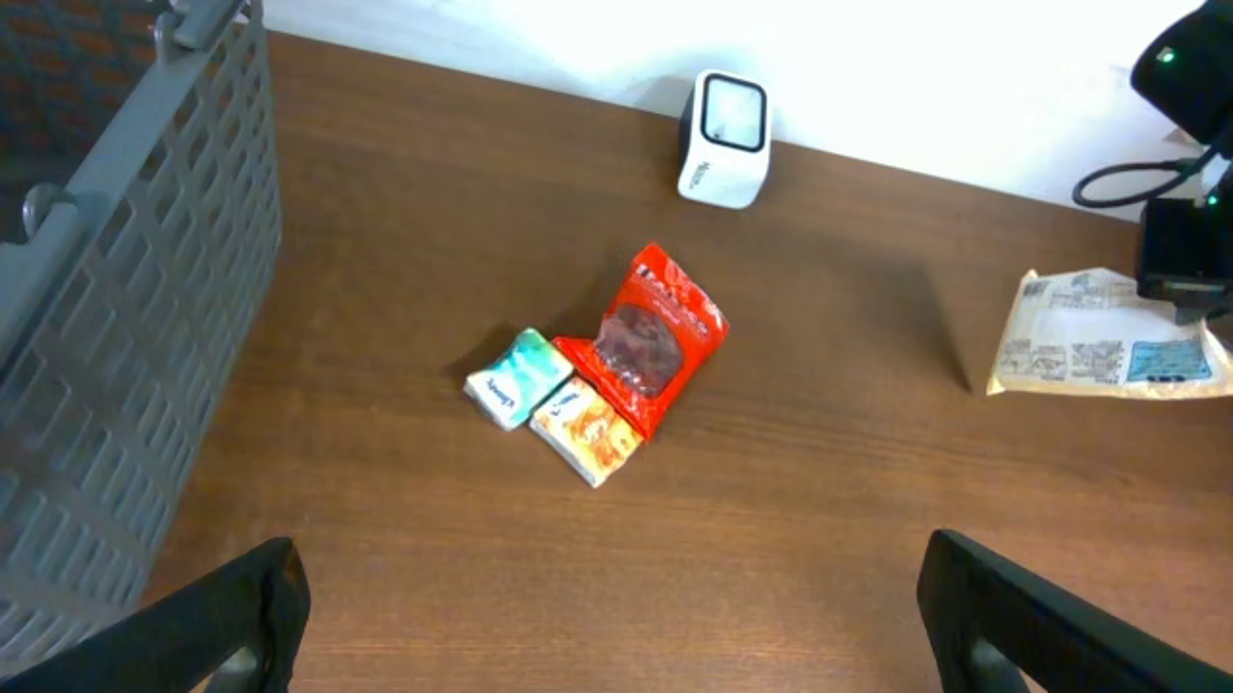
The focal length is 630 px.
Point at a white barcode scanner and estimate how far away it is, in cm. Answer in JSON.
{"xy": [725, 118], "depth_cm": 65.7}
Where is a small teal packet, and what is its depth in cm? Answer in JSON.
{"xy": [515, 384], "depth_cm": 48.6}
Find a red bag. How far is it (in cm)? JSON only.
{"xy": [665, 326], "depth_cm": 54.5}
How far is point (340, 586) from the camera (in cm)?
41.1
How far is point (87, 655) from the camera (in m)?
0.061
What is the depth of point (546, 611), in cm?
43.7
